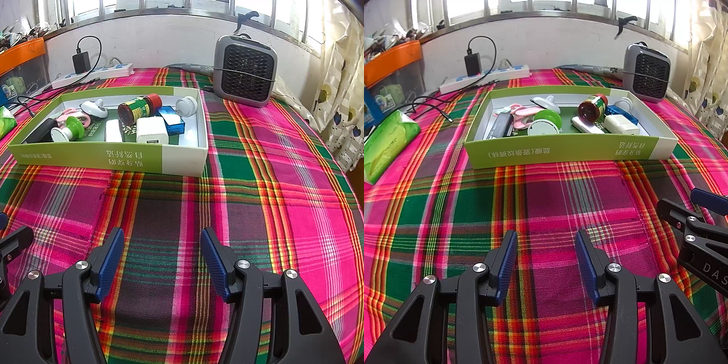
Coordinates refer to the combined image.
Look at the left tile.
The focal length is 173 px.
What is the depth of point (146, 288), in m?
0.101
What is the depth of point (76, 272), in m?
0.068
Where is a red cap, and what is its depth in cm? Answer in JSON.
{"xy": [154, 101], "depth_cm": 20.9}
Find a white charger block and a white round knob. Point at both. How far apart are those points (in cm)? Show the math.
White charger block: pixel (151, 132), depth: about 17.0 cm
White round knob: pixel (186, 105), depth: about 21.3 cm
Offset in the image plane: about 7.0 cm
Depth offset = 21.3 - 17.0 = 4.3 cm
Total distance = sqrt(offset in the image plane^2 + depth offset^2) = sqrt(7.0^2 + 4.3^2) = 8.2 cm
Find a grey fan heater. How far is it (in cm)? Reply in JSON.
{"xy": [245, 74], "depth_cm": 22.4}
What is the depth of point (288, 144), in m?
0.200
